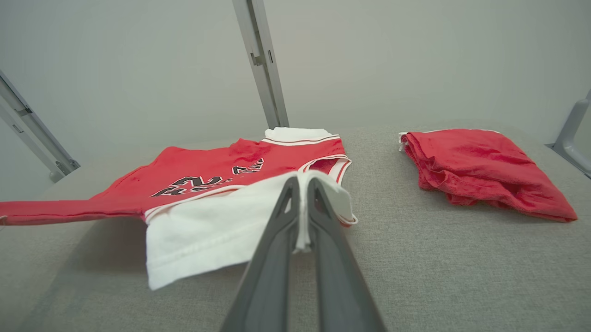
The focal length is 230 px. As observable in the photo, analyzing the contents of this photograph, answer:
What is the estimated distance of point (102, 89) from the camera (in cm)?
78.6

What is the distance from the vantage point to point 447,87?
2.224ft

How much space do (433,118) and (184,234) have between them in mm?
816

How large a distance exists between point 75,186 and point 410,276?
67.3 cm

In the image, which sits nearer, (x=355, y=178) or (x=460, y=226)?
(x=460, y=226)

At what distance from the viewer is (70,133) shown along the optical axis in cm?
91.4

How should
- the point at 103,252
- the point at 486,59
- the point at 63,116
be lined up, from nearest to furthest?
the point at 103,252 < the point at 486,59 < the point at 63,116

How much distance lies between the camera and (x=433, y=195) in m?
0.289

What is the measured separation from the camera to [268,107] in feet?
2.561

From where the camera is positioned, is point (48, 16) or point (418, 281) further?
point (48, 16)

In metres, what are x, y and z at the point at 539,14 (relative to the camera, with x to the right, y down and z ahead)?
(0.637, -0.397, 0.546)

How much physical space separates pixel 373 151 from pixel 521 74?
625 millimetres

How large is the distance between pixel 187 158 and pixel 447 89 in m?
0.748

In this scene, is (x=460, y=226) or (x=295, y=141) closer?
(x=460, y=226)

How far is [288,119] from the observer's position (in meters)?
0.800

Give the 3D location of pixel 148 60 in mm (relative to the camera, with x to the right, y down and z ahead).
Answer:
(-474, -339, 717)

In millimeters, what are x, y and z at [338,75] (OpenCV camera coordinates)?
(131, -276, 696)

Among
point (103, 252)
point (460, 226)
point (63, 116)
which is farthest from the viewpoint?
point (63, 116)

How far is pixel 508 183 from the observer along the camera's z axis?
24.5cm

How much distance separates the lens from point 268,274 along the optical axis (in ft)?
0.199

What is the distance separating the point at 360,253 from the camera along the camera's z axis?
0.245 metres

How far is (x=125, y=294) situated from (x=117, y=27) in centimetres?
78.3

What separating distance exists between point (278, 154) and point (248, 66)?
42.9 centimetres
